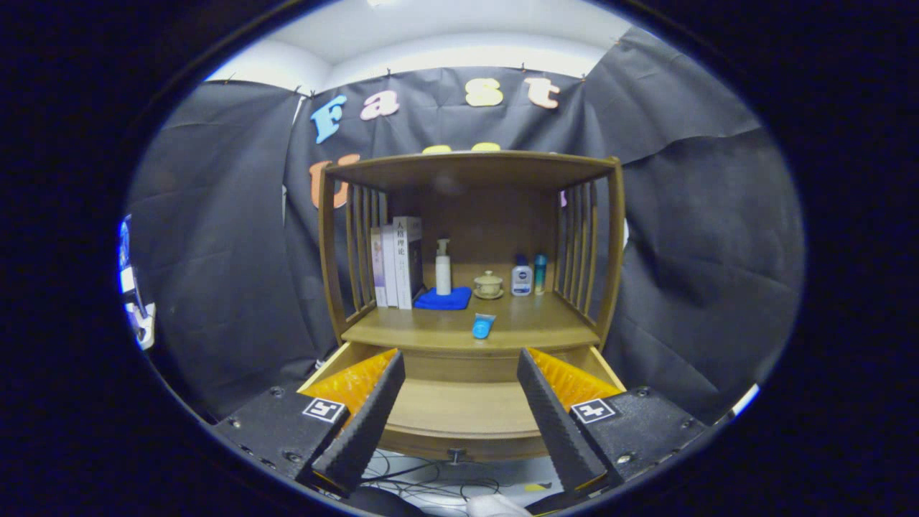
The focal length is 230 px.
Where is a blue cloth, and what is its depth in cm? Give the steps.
Position in the image: (451, 302)
Opposite edges: (418, 298), (469, 298)
Span in pixels = 469 − 418 = 51 px
Actual span ≈ 14.2 cm
Depth = focal length × actual span / span in pixels = 230 × 14.2 / 51 = 64.0 cm
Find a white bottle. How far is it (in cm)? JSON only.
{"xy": [441, 263], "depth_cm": 67.7}
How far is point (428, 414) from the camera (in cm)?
32.8
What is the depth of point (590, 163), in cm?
32.6
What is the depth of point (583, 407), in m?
0.064
